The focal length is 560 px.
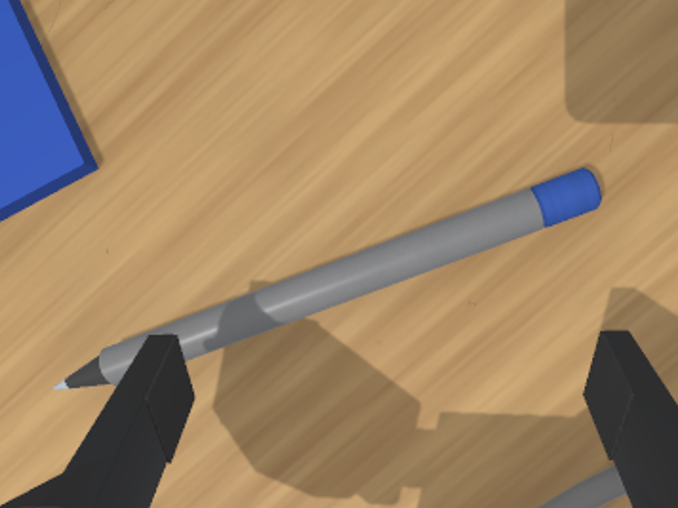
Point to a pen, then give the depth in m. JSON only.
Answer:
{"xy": [358, 274], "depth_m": 0.134}

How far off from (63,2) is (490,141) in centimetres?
12.1

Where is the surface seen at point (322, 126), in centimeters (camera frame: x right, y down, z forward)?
(-0.3, -3.3, 14.9)

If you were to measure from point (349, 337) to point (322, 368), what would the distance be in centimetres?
1.1

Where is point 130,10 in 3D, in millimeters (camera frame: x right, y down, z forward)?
(-55, -65, 161)

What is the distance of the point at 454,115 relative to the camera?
5.66 inches

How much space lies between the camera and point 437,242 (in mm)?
132

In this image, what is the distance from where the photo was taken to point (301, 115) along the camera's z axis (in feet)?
0.494

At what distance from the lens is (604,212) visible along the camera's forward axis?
135mm

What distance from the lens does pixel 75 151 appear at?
0.154 metres

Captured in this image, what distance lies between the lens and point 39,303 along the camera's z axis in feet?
0.523

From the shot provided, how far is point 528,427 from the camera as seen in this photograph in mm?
134

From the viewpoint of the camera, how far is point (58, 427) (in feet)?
0.511
